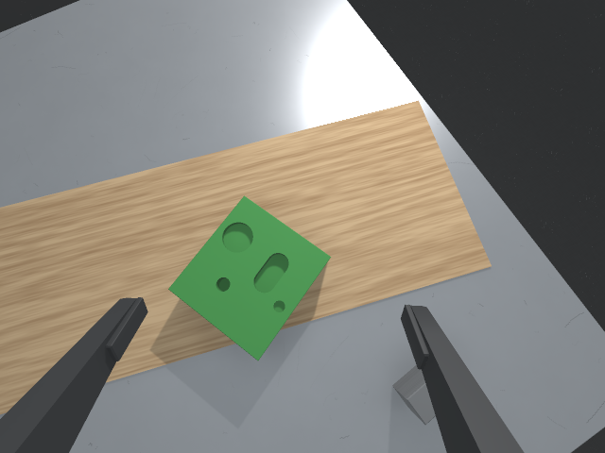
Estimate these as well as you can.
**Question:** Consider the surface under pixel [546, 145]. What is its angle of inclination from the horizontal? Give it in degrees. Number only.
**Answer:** 0

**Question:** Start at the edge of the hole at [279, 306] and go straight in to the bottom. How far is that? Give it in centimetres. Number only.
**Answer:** 0.4

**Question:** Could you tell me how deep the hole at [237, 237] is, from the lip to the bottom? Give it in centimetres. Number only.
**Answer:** 0.6

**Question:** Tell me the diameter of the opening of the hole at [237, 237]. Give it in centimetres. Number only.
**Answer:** 2.9

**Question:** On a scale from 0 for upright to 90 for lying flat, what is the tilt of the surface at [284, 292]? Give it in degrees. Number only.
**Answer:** 90

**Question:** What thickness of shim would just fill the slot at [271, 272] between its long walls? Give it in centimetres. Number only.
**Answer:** 2.0

